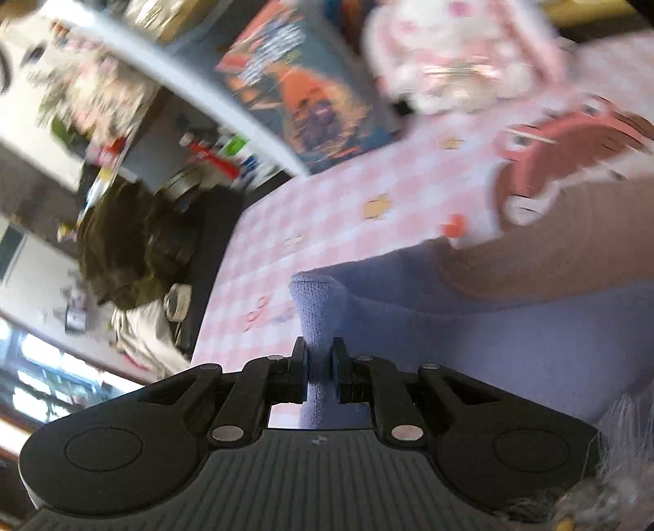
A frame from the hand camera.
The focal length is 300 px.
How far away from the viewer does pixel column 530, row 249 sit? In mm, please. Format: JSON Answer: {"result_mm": 200}
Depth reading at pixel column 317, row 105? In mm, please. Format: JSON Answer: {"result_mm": 357}
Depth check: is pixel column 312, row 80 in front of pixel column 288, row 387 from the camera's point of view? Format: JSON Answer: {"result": false}
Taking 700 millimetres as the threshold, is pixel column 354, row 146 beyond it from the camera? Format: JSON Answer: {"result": false}
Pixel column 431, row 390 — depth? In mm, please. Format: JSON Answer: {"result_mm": 74}
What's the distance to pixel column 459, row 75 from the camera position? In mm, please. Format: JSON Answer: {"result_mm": 236}
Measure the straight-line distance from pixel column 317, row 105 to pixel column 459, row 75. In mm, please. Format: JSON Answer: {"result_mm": 187}
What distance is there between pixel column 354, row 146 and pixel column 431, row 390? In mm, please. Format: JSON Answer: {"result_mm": 379}
